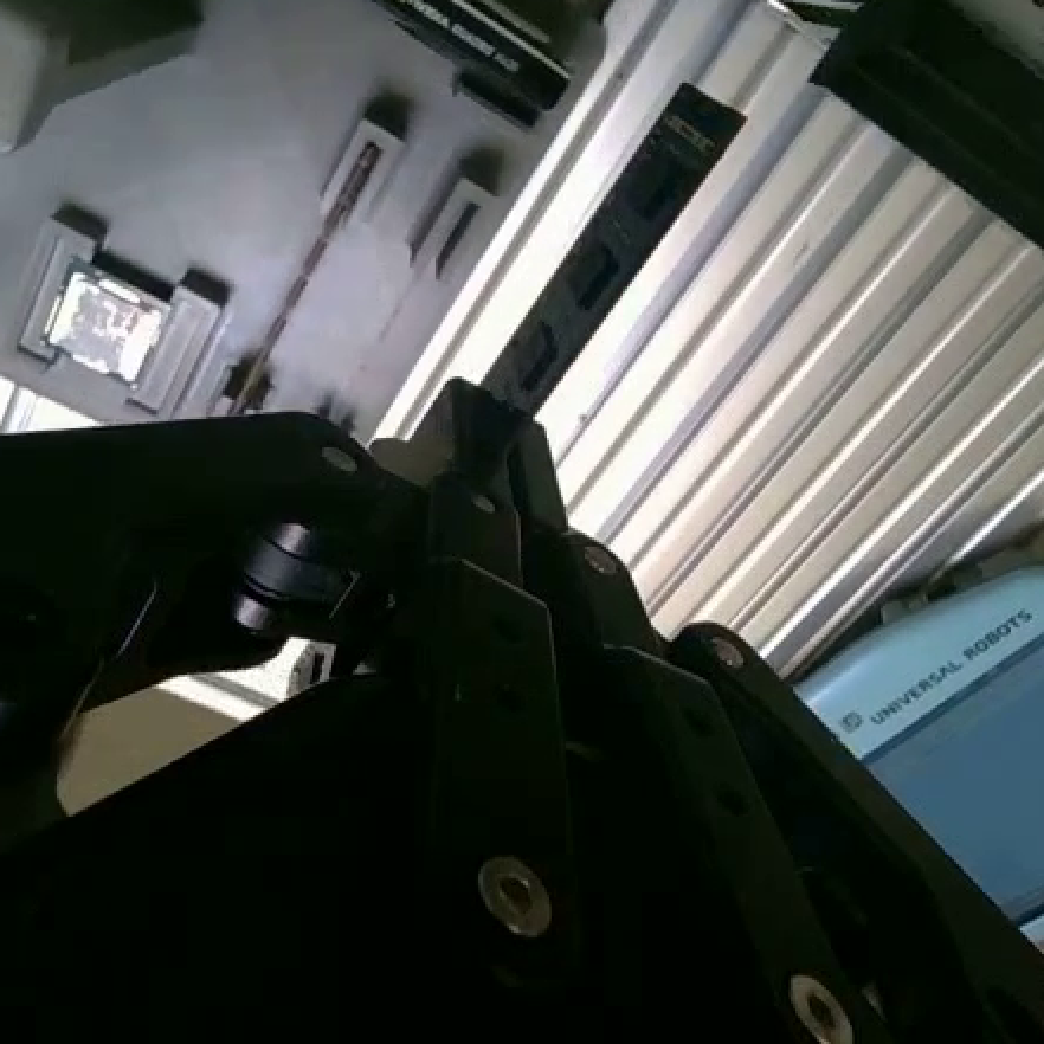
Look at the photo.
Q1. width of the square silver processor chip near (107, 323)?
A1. My estimate is 36 millimeters.

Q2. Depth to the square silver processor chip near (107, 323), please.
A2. 331 millimeters, roughly.

